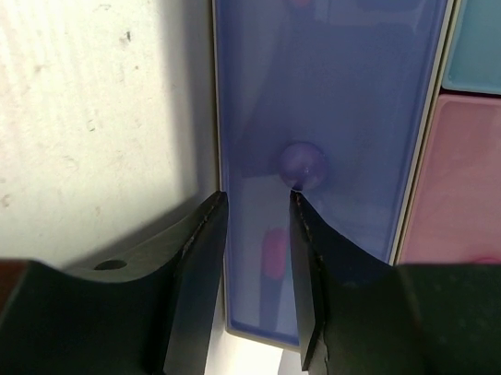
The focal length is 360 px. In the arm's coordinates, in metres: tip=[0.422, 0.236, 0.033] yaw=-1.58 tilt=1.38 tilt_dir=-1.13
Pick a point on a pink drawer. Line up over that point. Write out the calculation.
Pink drawer: at (489, 204)
Going straight down, the gripper lands at: (208, 193)
Offset right in the picture ≈ 0.011 m
Offset up in the picture ≈ 0.004 m
Picture right, in the arm's axes = (cos(yaw), sin(yaw)) = (cos(-1.58), sin(-1.58)) = (-0.009, -1.000)
Picture up, in the arm's axes = (-sin(yaw), cos(yaw)) = (1.000, -0.009)
Move = offset right · picture right + offset up · picture up = 0.011 · (-0.009, -1.000) + 0.004 · (1.000, -0.009) = (0.004, -0.011) m
Goal = tip + move = (0.422, 0.236) + (0.004, -0.011) = (0.426, 0.225) m
Length of the move = √(0.004² + (-0.011)²) = 0.012 m
Lined up before the move (within 0.02 m)? 0.012 < 0.02, so yes
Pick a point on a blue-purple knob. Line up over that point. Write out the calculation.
Blue-purple knob: at (303, 162)
Going straight down, the gripper lands at: (208, 193)
Offset right in the picture ≈ 0.005 m
Offset up in the picture ≈ 0.017 m
Picture right, in the arm's axes = (cos(yaw), sin(yaw)) = (cos(-1.58), sin(-1.58)) = (-0.009, -1.000)
Picture up, in the arm's axes = (-sin(yaw), cos(yaw)) = (1.000, -0.009)
Move = offset right · picture right + offset up · picture up = 0.005 · (-0.009, -1.000) + 0.017 · (1.000, -0.009) = (0.017, -0.005) m
Goal = tip + move = (0.422, 0.236) + (0.017, -0.005) = (0.439, 0.231) m
Length of the move = √(0.017² + (-0.005)²) = 0.018 m
Lined up before the move (within 0.02 m)? 0.018 < 0.02, so yes
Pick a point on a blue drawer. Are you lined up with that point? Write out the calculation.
Blue drawer: at (329, 17)
Going straight down, the gripper lands at: (208, 193)
Offset right in the picture ≈ 0.006 m
Offset up in the picture ≈ 0.071 m
Picture right, in the arm's axes = (cos(yaw), sin(yaw)) = (cos(-1.58), sin(-1.58)) = (-0.009, -1.000)
Picture up, in the arm's axes = (-sin(yaw), cos(yaw)) = (1.000, -0.009)
Move = offset right · picture right + offset up · picture up = 0.006 · (-0.009, -1.000) + 0.071 · (1.000, -0.009) = (0.071, -0.007) m
Goal = tip + move = (0.422, 0.236) + (0.071, -0.007) = (0.493, 0.229) m
Length of the move = √(0.071² + (-0.007)²) = 0.071 m
Lined up (within 0.02 m)? 0.071 ≥ 0.02, so no
